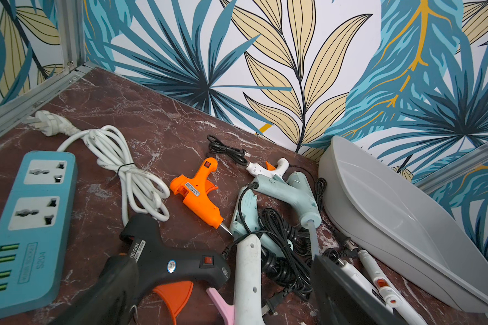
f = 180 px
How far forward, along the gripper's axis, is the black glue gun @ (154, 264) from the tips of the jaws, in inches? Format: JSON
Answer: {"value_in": 2.8}
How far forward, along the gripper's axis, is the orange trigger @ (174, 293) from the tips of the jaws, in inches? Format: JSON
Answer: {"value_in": 2.4}
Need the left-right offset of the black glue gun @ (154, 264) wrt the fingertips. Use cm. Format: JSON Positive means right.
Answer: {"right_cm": -7.8}
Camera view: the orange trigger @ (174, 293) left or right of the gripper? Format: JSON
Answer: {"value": "left"}
